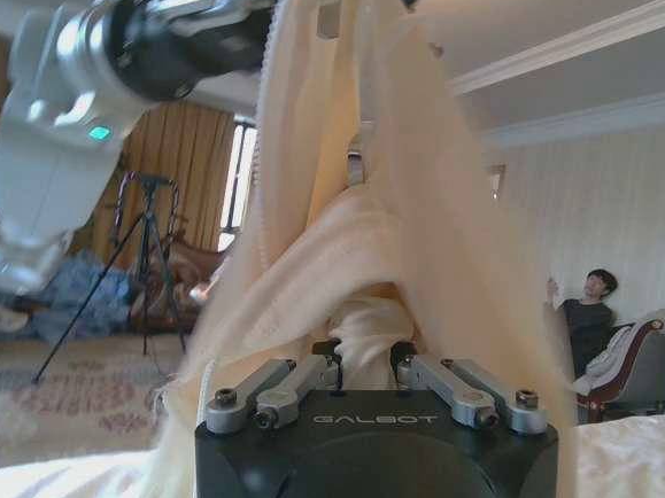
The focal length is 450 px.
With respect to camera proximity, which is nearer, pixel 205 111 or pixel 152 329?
pixel 152 329

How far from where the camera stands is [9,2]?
3.512 meters

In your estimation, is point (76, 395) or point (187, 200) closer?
point (76, 395)

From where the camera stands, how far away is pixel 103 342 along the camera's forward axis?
10.659 ft

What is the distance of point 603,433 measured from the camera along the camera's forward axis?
1.130 metres

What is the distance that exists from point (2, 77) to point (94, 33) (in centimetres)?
454.3

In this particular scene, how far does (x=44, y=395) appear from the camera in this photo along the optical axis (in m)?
2.259

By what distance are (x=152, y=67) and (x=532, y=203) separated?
178.49 inches

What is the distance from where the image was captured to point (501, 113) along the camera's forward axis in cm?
427.1

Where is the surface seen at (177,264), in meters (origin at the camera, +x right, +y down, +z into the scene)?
(-1.334, 0.133, 3.881)

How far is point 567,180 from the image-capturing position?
3.988 meters

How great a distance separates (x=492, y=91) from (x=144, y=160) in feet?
10.983

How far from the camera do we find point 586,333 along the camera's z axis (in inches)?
126.54

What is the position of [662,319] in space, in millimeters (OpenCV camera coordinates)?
(1902, 408, 2543)

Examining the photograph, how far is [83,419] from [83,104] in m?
2.208

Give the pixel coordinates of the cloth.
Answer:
(355, 176)

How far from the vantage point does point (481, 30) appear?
10.057 feet

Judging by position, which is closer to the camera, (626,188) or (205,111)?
(626,188)
